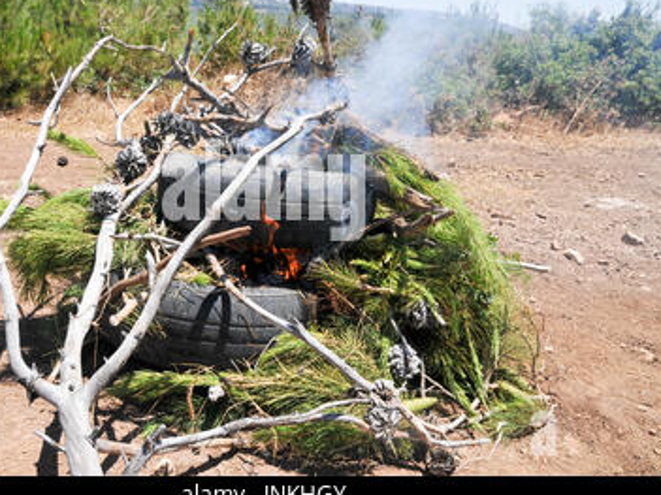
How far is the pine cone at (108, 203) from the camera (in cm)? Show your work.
Endpoints: (103, 183), (103, 219)
Physical span: about 16.1 cm
Span in pixels = 219 - 183 = 36 px
Focal length: about 590 px
Depth = focal length * physical span / span in pixels = 590 * 16.1 / 36 = 263.9 cm
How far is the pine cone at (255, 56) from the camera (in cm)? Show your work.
Endpoints: (241, 52), (272, 52)
Physical span: about 18.6 cm
Span in pixels = 272 - 241 = 31 px
Depth = focal length * physical span / span in pixels = 590 * 18.6 / 31 = 354.0 cm
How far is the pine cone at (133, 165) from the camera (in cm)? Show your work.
Endpoints: (116, 173), (145, 154)
Physical span: about 17.4 cm
Span in pixels = sqrt((145 - 116)^2 + (173 - 154)^2) = 35 px
Depth = focal length * physical span / span in pixels = 590 * 17.4 / 35 = 293.3 cm
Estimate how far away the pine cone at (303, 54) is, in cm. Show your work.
Endpoints: (304, 36), (303, 76)
Physical span: about 22.1 cm
Span in pixels = sqrt((304 - 303)^2 + (76 - 36)^2) = 40 px
Depth = focal length * physical span / span in pixels = 590 * 22.1 / 40 = 326.0 cm
